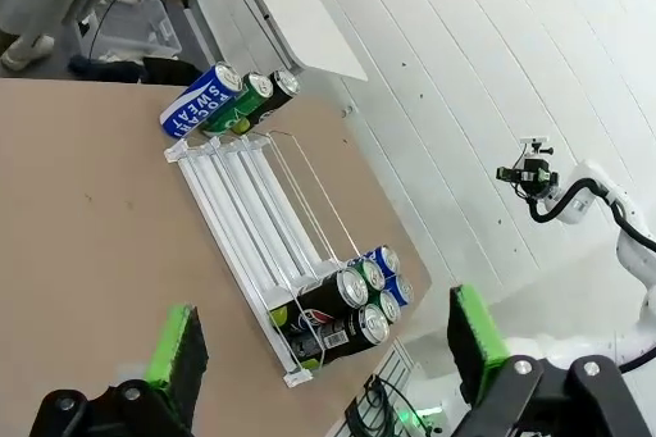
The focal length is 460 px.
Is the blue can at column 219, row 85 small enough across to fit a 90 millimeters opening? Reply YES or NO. YES
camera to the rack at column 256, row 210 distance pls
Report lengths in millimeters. 737 millimeters
